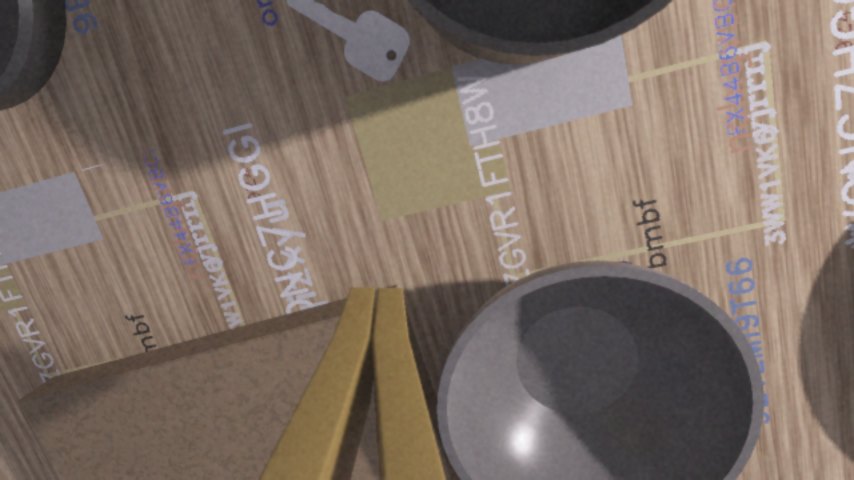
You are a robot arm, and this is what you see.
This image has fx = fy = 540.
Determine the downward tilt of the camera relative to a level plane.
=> 73°.
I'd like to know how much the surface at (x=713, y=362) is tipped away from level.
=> 57°.
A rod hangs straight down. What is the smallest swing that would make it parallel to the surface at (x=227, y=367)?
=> 90°.
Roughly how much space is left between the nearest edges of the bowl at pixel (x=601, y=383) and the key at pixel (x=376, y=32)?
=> 3.6 inches.
